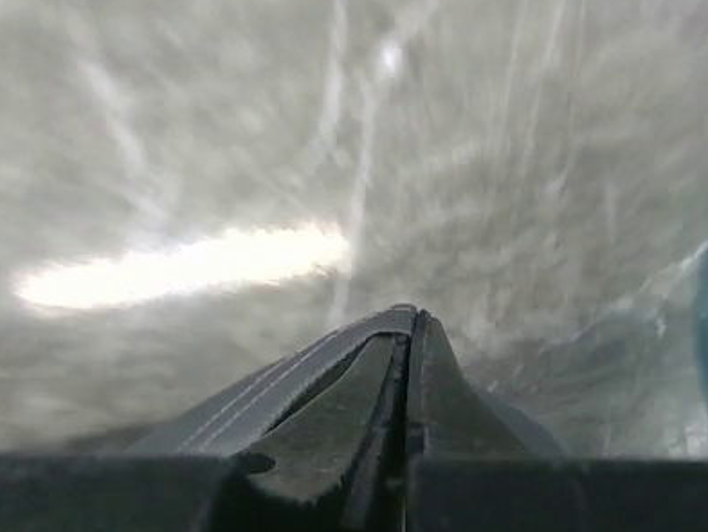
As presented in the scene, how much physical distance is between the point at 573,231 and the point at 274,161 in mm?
152

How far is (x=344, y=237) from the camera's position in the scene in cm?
35.4

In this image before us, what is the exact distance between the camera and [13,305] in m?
0.386

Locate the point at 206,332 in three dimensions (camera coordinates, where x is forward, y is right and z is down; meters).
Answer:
(0.367, -0.073, 0.033)

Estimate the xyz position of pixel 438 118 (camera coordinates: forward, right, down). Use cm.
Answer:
(34.6, 4.2, -7.3)

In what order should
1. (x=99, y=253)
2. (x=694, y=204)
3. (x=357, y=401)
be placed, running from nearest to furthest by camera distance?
1. (x=357, y=401)
2. (x=694, y=204)
3. (x=99, y=253)

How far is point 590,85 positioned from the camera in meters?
0.332

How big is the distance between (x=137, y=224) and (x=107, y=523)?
355 millimetres

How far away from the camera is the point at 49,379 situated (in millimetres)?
382

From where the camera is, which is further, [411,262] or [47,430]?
[47,430]

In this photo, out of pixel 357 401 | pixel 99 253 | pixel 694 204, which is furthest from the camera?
pixel 99 253

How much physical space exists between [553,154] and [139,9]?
0.736 feet

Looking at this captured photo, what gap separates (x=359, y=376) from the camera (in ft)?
0.355

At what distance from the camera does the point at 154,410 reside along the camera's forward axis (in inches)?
14.62

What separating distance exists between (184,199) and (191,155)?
2.2 centimetres

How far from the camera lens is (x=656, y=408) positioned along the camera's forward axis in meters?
0.325

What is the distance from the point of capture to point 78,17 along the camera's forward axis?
381 millimetres

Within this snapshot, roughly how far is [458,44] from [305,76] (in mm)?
78

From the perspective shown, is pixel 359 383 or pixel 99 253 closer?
pixel 359 383

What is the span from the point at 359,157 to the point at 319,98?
3.6 cm

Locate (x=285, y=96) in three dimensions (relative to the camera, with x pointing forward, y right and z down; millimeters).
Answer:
(360, -34, -85)

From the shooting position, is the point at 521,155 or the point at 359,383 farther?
the point at 521,155

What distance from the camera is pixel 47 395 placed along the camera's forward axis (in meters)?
0.382
